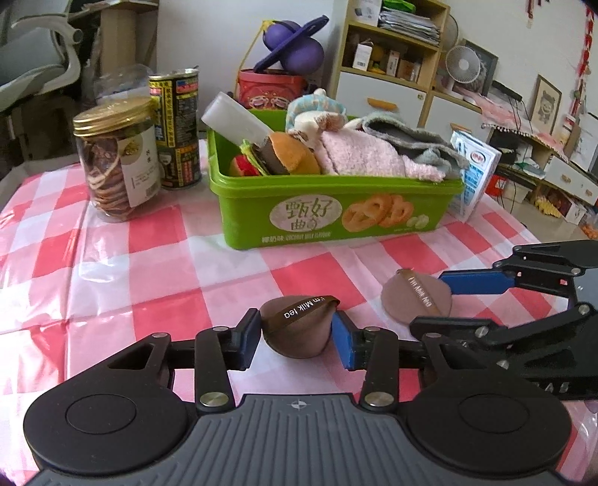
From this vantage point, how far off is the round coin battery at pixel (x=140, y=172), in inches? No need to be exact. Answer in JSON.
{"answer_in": null}

Does the photo show a brown puff? Answer in JSON.
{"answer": true}

